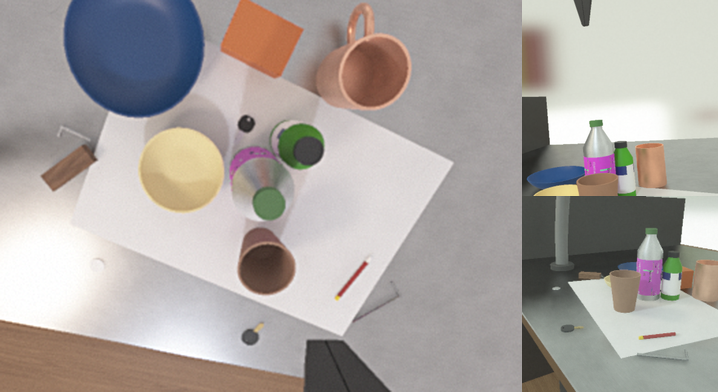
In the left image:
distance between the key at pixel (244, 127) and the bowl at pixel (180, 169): 4 inches
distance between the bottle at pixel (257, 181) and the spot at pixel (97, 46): 11 inches
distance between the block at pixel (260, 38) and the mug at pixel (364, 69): 6 inches
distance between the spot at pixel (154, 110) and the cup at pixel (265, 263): 10 inches
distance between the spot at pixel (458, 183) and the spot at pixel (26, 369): 59 inches
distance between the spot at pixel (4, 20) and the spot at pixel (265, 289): 19 inches
